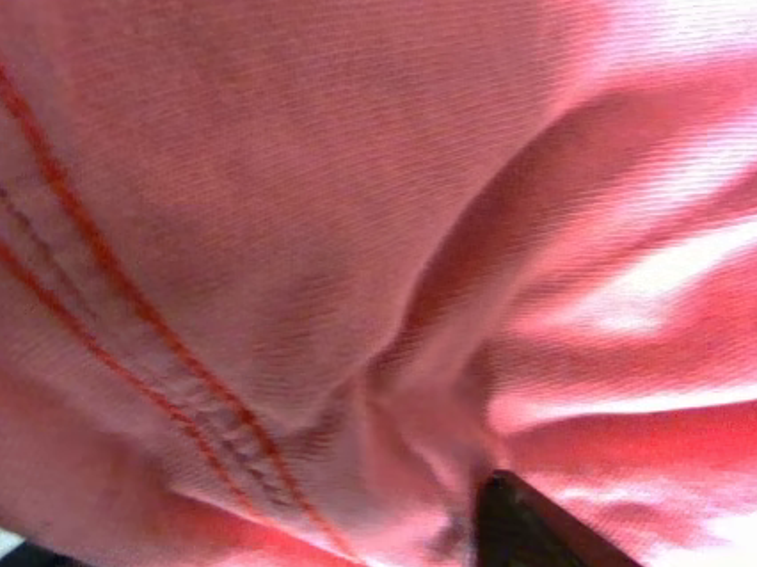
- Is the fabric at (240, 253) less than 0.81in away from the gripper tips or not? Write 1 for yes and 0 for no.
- 0
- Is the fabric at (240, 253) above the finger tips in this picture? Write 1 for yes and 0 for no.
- 1
